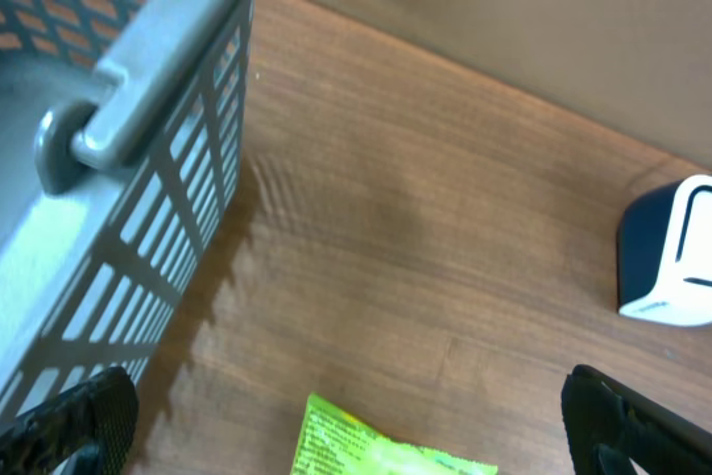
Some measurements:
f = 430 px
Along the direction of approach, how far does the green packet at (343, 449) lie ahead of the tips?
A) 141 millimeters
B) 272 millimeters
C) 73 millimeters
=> A)
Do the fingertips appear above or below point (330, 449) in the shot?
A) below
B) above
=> B)
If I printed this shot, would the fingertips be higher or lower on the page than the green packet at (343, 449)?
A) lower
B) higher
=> B)
